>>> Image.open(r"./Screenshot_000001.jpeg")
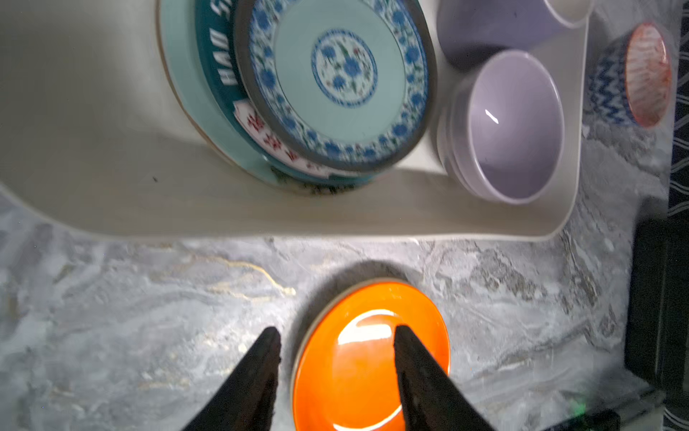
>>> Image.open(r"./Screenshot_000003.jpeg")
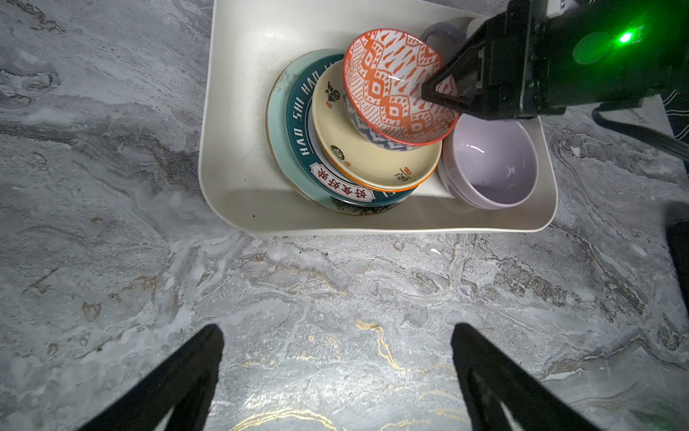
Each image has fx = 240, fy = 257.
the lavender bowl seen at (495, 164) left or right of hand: right
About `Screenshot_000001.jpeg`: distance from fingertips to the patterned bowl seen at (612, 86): 42.3 cm
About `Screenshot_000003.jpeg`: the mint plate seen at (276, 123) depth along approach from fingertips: 20.5 cm
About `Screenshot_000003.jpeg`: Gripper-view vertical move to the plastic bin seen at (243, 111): up
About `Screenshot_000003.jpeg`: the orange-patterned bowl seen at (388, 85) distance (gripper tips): 25.0 cm
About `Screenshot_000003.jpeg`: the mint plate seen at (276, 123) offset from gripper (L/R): left by 6.5 cm
